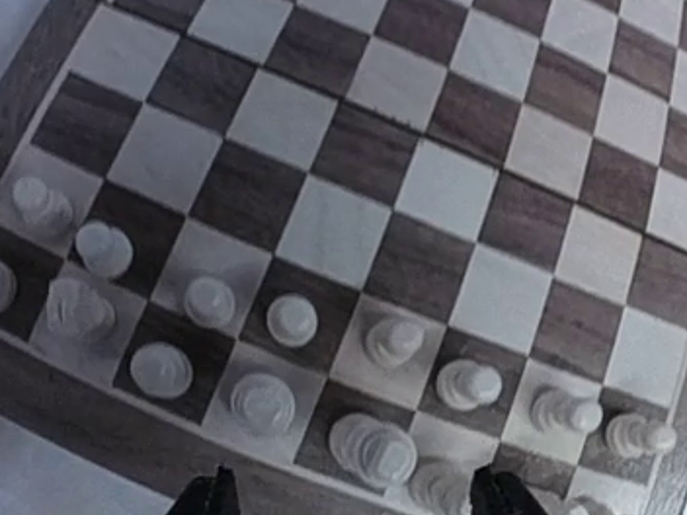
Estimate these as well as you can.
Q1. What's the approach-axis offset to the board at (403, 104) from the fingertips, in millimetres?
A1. ~165 mm.

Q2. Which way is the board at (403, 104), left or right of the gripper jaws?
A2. Right.

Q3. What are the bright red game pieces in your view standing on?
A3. The game pieces are whitish rather than bright red, and they stand on a checkered board.

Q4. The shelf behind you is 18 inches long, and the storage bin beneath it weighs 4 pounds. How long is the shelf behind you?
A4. 18 inches

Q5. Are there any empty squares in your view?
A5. Yes, many

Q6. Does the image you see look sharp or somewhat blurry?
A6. Somewhat blurry

